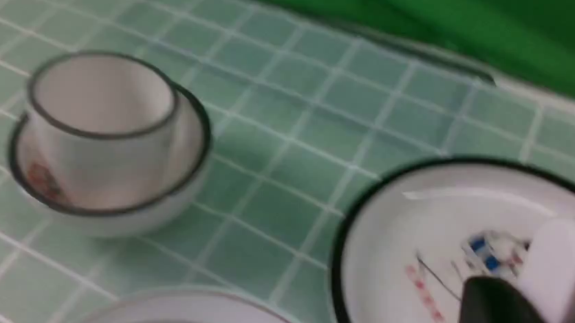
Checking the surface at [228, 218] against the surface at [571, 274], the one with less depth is the surface at [571, 274].
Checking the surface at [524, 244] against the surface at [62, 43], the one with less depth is the surface at [524, 244].
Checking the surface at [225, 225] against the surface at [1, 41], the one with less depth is the surface at [225, 225].
